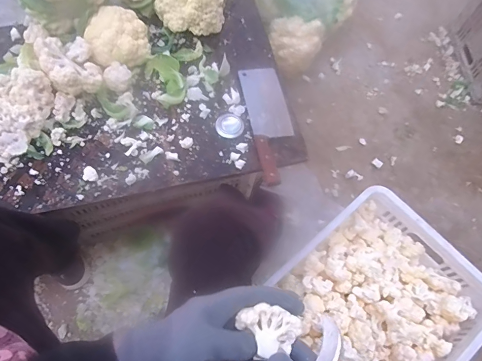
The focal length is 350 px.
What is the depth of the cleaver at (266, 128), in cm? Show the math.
Opposite edges: (252, 69), (278, 184)
Real span ≈ 25.9 cm
Apparent span = √((278 − 252)² + (184 − 69)²) = 118 px
Distance from the camera = focal length × real span / apparent span = 350 × 25.9 / 118 = 76.8 cm
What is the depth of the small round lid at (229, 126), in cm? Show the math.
Opposite edges: (214, 126), (244, 126)
Real span ≈ 6.6 cm
Apparent span = 244 − 214 = 30 px
Distance from the camera = focal length × real span / apparent span = 350 × 6.6 / 30 = 77.0 cm
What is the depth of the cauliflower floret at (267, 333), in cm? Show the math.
Opposite edges: (234, 325), (302, 325)
Real span ≈ 7.0 cm
Apparent span = 302 − 234 = 68 px
Distance from the camera = focal length × real span / apparent span = 350 × 7.0 / 68 = 36.0 cm
